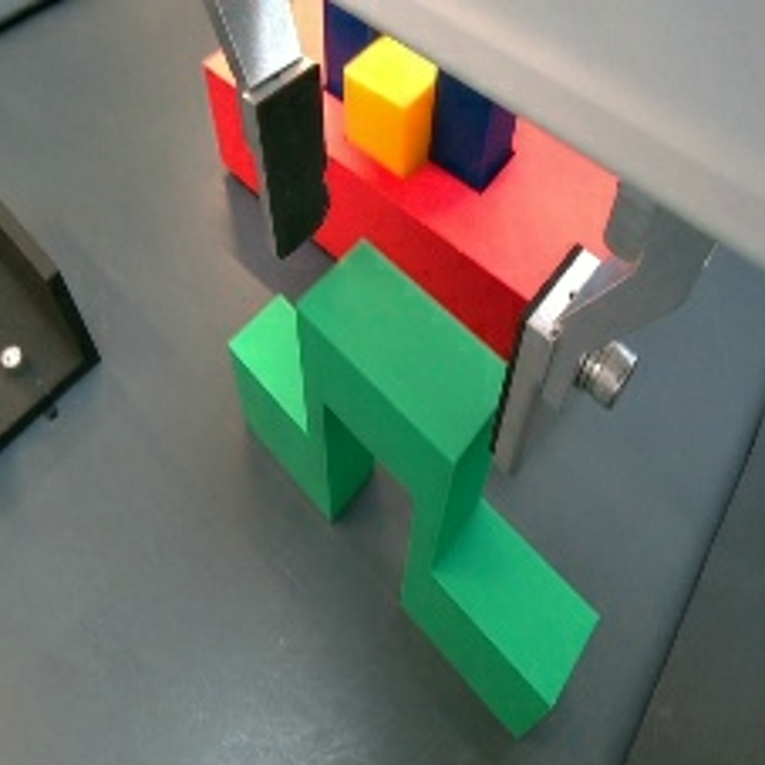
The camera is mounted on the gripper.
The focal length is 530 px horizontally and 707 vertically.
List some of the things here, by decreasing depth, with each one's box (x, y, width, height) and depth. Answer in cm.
dark blue block: [324, 0, 53, 98]; 26.2 cm
dark blue block: [431, 71, 85, 121]; 24.0 cm
yellow block: [344, 37, 94, 142]; 23.5 cm
red block: [206, 54, 411, 303]; 23.2 cm
green block: [229, 243, 367, 492]; 14.8 cm

